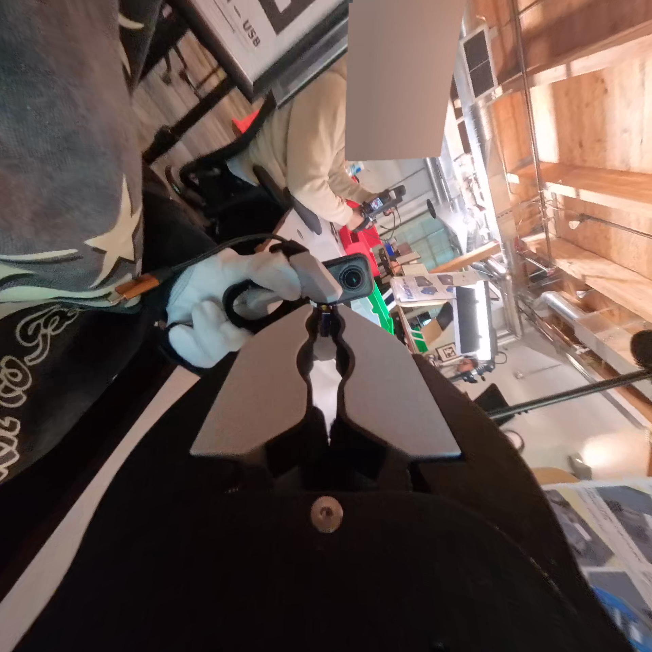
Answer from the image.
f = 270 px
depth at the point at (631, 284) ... 333 centimetres.
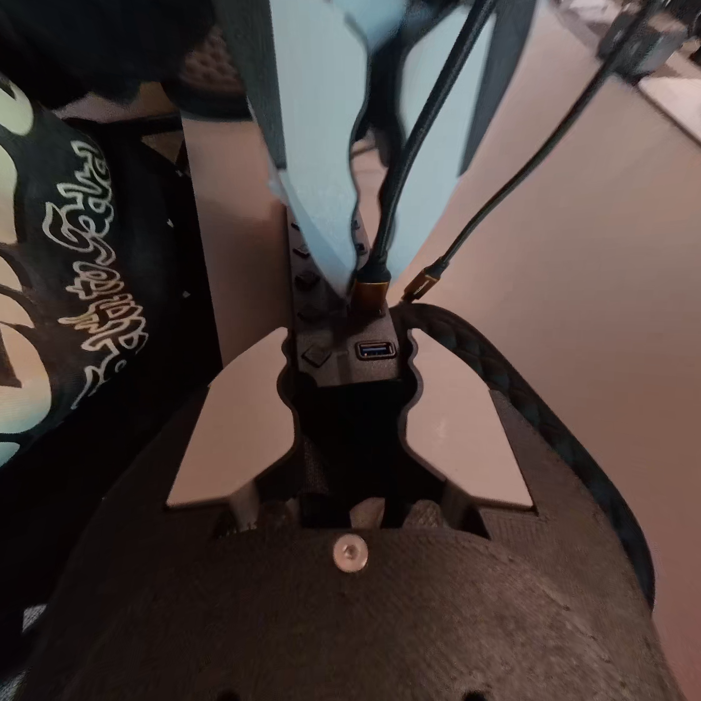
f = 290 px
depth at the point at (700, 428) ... 19 centimetres.
